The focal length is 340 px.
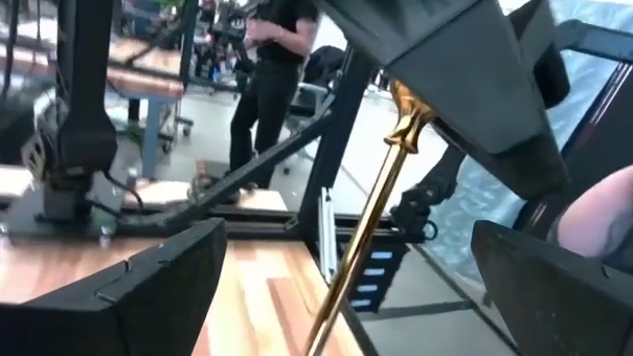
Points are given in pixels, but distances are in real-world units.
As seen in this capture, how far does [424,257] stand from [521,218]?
2.341 feet

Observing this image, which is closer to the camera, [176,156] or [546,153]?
[546,153]

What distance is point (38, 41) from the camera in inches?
51.68

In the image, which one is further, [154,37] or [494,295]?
[154,37]

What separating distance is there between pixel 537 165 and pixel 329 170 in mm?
469

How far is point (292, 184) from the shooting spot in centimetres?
283.7

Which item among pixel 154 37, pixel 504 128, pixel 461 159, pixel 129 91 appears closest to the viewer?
pixel 504 128

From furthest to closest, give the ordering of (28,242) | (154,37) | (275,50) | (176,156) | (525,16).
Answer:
(176,156) > (154,37) > (275,50) > (28,242) > (525,16)

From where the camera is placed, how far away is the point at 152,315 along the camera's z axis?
6.9 centimetres

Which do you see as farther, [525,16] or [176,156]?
[176,156]

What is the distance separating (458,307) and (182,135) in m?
2.550

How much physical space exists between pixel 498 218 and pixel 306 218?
2.029 m

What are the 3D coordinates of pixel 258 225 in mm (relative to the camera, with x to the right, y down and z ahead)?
(-102, 85, 603)

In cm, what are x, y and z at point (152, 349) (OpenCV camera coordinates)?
(-3.4, 3.5, 6.9)

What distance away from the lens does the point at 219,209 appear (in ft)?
1.970

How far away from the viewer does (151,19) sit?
213.4 cm

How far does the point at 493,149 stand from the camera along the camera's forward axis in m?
0.079

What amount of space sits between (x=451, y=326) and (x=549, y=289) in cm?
205.9

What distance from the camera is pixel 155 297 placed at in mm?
70

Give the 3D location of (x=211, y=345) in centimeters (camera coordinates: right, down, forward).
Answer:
(-11.8, 18.8, 37.8)

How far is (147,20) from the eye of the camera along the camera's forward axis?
2.148m

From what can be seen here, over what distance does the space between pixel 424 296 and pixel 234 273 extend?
1810 mm

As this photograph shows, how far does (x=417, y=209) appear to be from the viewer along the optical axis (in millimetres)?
707
